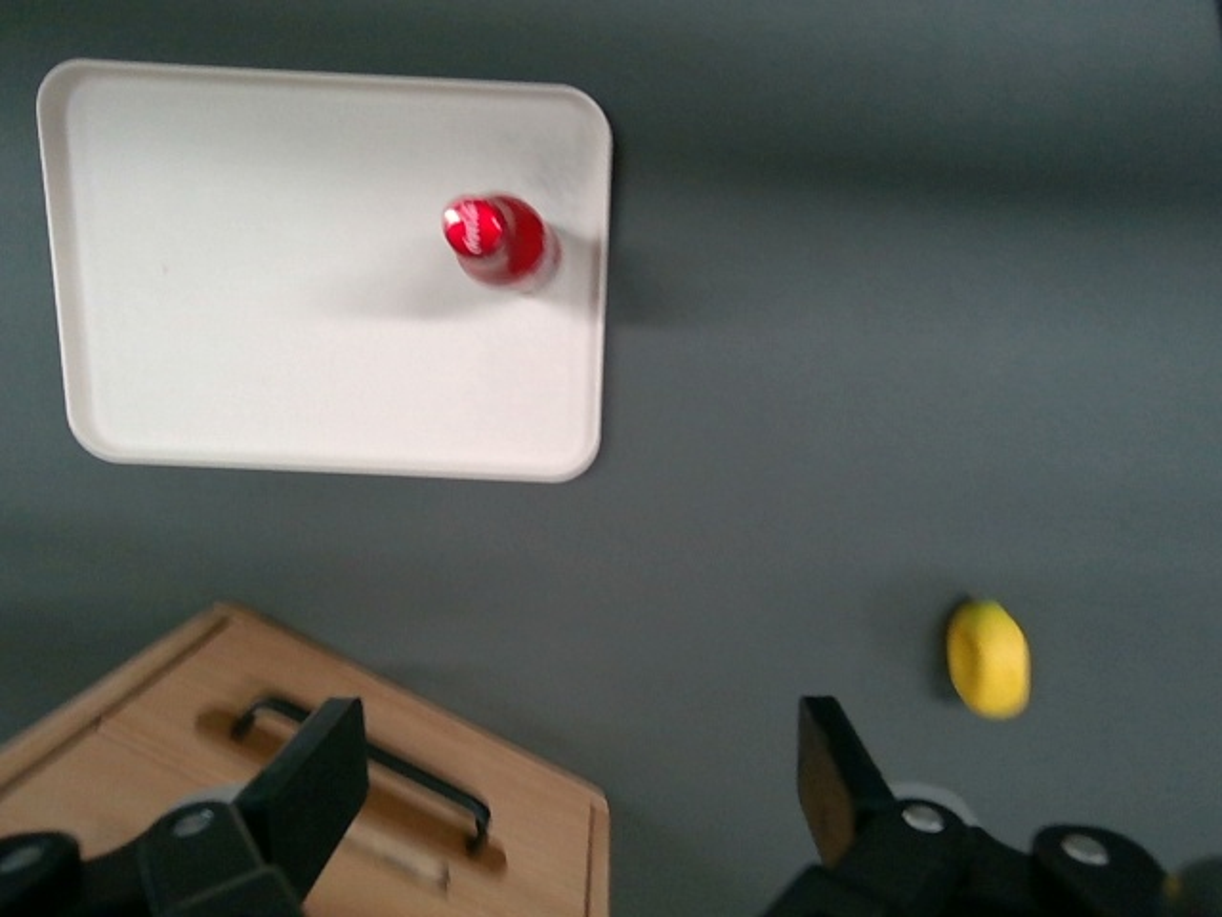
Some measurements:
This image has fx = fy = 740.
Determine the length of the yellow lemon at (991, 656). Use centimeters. close to 8.8cm
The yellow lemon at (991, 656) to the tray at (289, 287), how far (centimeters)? Somewhere around 56.5cm.
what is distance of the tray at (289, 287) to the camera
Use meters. The depth is 0.512m.
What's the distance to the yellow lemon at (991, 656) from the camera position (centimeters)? It's about 52.8cm away.
